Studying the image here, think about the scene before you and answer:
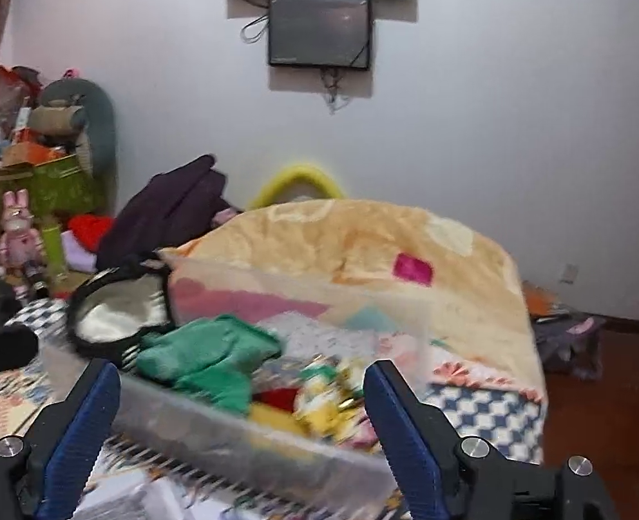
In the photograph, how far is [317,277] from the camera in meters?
0.79

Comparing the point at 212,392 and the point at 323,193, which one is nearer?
the point at 212,392

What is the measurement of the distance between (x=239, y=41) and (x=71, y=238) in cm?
102.7

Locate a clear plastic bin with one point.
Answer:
[225, 424]

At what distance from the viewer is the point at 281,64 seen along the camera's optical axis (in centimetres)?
140.6

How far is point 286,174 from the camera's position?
1631mm

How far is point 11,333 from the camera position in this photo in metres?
0.11

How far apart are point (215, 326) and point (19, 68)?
2.06 meters

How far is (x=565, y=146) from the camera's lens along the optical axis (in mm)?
1410

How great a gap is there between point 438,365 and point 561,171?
1.48m

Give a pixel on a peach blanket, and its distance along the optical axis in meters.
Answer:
(380,246), 0.829 meters

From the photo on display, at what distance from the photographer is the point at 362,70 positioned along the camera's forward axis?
144.0 cm

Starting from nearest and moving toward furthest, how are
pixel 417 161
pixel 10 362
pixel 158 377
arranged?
1. pixel 10 362
2. pixel 158 377
3. pixel 417 161

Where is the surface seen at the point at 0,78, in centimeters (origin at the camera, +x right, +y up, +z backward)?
(-154.5, 95.5, -137.2)

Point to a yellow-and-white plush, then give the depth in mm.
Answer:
[328, 401], 227 mm

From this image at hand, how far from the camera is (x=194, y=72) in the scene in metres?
1.52

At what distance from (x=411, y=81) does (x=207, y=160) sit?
2.853 ft

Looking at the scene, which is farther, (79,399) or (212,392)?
(212,392)

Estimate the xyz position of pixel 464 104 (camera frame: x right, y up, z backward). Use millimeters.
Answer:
(597, 604, -1430)

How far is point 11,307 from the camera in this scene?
63.0cm

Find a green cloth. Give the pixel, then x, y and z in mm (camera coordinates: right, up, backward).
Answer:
(212, 356), at (-64, -59, -231)
